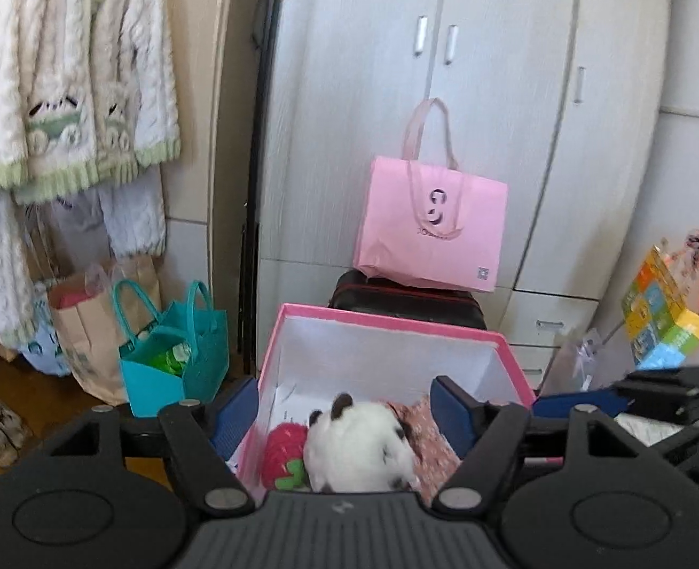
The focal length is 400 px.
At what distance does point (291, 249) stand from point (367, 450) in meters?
0.816

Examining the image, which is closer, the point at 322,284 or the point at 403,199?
the point at 403,199

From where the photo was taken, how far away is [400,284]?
35.58 inches

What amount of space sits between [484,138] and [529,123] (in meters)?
0.131

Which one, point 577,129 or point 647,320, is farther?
point 577,129

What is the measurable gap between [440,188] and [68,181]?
0.777 meters

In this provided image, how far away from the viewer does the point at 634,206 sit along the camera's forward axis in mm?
954

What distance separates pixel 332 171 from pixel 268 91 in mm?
248

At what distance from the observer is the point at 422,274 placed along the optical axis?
0.859m

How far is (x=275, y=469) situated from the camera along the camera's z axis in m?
0.271

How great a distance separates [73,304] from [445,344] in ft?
2.999

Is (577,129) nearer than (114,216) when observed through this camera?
Yes

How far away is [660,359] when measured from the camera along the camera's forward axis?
69.4 cm

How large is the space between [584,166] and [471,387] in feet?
2.779

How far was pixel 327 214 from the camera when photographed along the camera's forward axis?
963mm

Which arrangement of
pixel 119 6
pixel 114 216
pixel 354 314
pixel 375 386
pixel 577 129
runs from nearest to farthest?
pixel 354 314, pixel 375 386, pixel 119 6, pixel 577 129, pixel 114 216

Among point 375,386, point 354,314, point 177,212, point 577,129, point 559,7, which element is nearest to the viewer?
point 354,314

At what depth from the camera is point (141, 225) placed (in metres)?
0.979

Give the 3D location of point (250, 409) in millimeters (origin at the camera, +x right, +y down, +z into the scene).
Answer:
(-32, 40, 122)

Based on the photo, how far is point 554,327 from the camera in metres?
1.143

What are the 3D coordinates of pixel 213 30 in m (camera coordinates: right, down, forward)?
(-0.340, -0.649, 0.823)

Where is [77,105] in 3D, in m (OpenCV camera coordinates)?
(-0.512, -0.342, 0.568)

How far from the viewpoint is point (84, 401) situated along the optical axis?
3.434 ft
